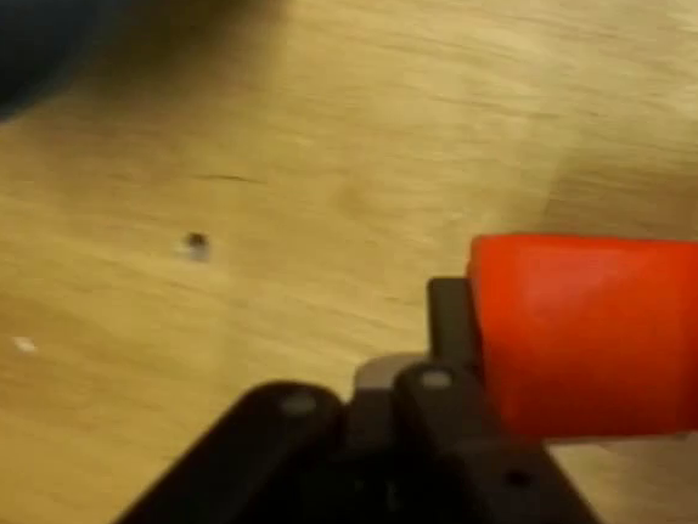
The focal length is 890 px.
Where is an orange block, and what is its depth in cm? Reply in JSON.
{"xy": [607, 334], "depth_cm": 14.5}
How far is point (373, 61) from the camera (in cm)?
24.2
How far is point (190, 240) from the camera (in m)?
0.276
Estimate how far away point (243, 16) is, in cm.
24.9
